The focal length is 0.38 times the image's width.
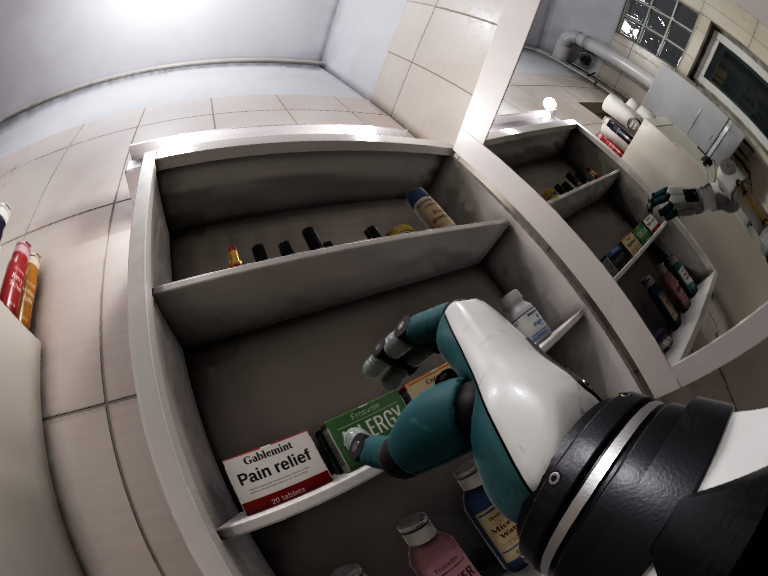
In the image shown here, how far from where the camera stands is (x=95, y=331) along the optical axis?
26.8 centimetres

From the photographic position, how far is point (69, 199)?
1.163 ft

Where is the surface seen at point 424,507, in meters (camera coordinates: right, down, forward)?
(0.050, 0.269, 0.287)

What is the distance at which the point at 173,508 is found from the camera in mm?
110

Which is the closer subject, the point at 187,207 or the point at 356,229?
the point at 187,207

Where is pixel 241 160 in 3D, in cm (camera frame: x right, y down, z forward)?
(-21.9, -19.6, 38.3)

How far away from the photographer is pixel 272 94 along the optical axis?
2.972 ft

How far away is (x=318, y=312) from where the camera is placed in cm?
41.3

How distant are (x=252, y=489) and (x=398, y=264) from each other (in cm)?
33.8

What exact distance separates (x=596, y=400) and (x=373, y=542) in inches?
12.62

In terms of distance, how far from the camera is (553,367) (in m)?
0.08

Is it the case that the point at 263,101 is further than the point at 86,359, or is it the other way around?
the point at 263,101

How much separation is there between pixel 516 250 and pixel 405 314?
0.26 m

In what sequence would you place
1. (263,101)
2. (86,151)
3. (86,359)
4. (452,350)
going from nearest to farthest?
(452,350) < (86,359) < (86,151) < (263,101)

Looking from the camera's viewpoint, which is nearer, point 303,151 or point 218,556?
point 218,556

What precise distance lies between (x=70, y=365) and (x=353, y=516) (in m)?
0.43

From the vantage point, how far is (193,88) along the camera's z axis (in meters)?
0.82

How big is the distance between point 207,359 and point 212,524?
23.0 cm

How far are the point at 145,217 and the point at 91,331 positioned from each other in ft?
0.72

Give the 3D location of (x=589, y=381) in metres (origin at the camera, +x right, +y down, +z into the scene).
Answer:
(0.383, 0.174, 0.433)

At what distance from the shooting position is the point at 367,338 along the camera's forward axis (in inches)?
16.26

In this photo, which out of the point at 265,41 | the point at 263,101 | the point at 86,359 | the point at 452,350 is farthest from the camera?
the point at 265,41

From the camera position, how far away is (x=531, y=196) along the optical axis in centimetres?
45.4
